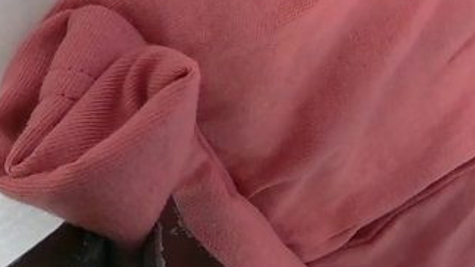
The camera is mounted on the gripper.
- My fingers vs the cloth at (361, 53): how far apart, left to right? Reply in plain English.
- Measured sideways from the fingers, the position of the cloth at (361, 53) is 6 centimeters to the right.
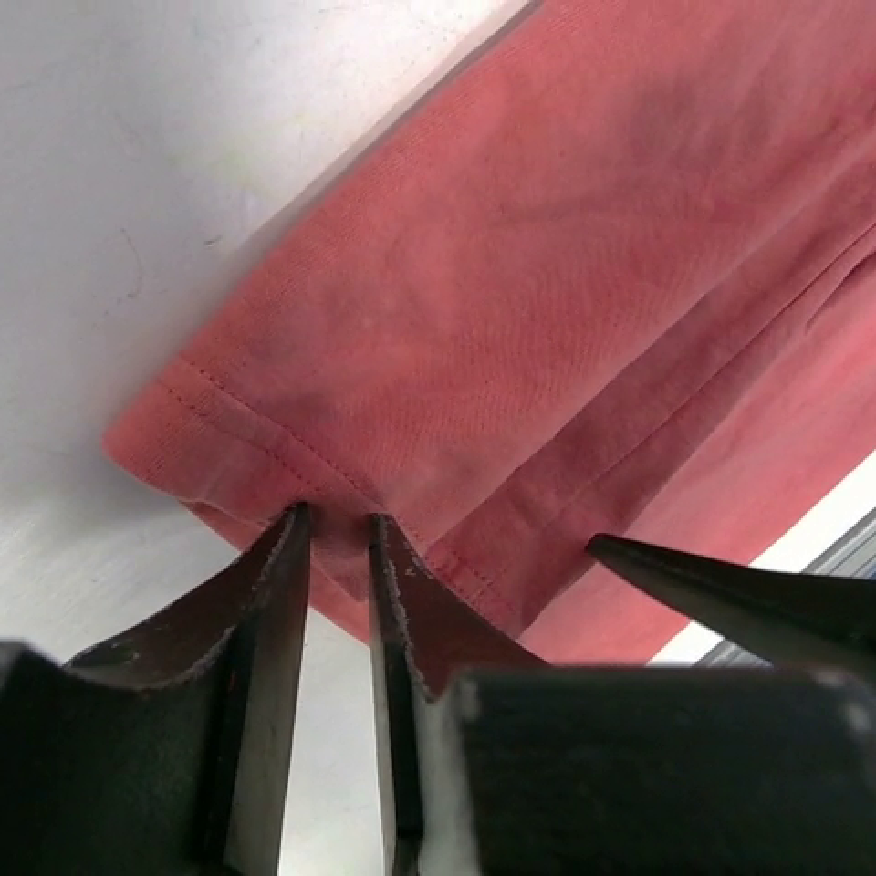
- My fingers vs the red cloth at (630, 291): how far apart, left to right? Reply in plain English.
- Measured sideways from the fingers, the position of the red cloth at (630, 291) is 6 centimeters to the right.
